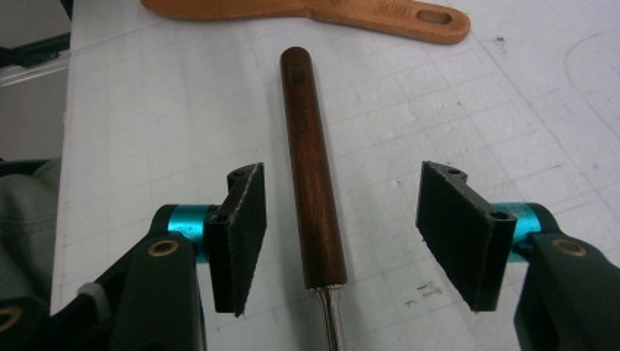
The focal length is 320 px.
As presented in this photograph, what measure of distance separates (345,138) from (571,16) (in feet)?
0.492

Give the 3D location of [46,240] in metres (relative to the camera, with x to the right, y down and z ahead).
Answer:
(-0.185, 0.046, 0.220)

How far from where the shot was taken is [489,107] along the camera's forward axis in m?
0.161

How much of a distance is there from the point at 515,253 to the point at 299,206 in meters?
0.086

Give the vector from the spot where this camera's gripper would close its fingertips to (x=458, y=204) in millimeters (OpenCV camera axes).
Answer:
(28, -1, -34)

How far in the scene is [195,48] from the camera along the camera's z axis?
0.205 m

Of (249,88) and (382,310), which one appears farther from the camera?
(249,88)

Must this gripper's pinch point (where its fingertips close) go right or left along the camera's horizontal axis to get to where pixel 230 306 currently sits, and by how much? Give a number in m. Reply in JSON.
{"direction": "left", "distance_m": 0.027}

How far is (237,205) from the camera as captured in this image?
0.254ft

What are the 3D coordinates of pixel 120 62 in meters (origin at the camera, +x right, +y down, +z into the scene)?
(-0.125, -0.074, 0.208)

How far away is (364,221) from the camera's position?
0.471 feet

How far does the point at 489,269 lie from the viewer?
0.069 m

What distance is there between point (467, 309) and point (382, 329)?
0.034 m

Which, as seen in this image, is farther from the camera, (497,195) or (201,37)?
(201,37)

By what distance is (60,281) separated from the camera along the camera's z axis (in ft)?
0.487

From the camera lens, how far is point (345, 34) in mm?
195

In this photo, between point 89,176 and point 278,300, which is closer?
point 278,300

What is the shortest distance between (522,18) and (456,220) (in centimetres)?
17.1

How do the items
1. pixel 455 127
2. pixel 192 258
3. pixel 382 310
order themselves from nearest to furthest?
pixel 192 258 → pixel 382 310 → pixel 455 127

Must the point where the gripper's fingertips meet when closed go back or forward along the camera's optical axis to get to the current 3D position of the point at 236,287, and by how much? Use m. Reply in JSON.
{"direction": "back", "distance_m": 0.039}

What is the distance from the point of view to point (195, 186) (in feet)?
0.530

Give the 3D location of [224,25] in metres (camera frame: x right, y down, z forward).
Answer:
(-0.057, -0.100, 0.211)

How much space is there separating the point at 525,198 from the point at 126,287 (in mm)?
153

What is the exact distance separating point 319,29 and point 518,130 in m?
0.127

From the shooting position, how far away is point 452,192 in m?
0.080

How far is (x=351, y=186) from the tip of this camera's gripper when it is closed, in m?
0.041

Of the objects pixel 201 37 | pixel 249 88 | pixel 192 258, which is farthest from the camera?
pixel 201 37
